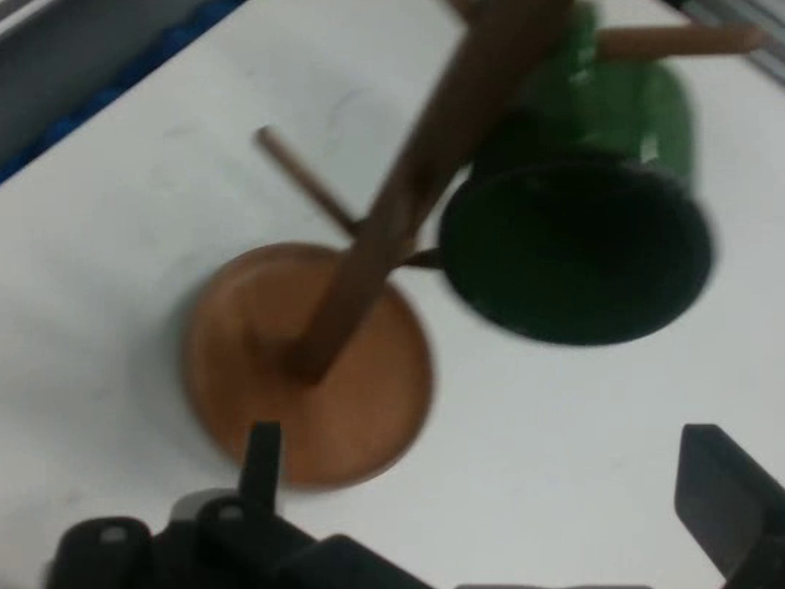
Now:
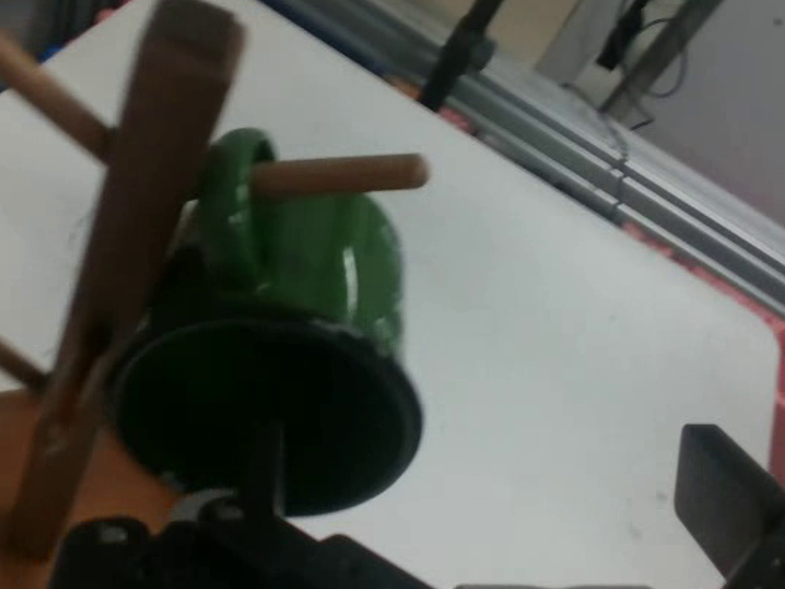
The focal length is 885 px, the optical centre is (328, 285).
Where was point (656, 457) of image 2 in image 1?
out of view
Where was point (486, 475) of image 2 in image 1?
[706, 367]
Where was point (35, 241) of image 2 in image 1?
[303, 118]
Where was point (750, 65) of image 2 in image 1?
out of view
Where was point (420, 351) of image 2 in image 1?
hidden
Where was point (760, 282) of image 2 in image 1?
out of view
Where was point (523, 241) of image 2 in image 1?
[761, 148]
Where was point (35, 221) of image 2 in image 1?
[303, 99]
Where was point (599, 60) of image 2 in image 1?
out of view
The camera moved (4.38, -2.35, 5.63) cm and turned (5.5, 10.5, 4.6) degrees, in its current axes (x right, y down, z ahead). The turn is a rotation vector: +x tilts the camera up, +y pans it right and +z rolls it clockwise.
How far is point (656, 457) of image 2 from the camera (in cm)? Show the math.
In image 1: out of view, so can't triangulate
Depth ≈ 62.7 cm
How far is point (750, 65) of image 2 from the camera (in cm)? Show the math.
In image 1: out of view, so can't triangulate
Depth ≈ 102.1 cm
